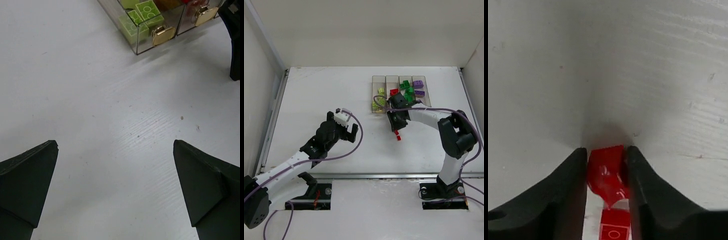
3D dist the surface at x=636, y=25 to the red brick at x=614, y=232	10.8 centimetres.
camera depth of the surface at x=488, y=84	13.9 centimetres.
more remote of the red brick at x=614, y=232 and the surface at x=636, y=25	The red brick at x=614, y=232.
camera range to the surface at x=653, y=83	13.0 centimetres.
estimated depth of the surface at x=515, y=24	12.3 centimetres.
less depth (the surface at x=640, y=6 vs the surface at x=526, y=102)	The surface at x=640, y=6.
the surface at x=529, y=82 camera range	13.6 centimetres.
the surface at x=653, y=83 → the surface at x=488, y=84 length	7.1 centimetres.
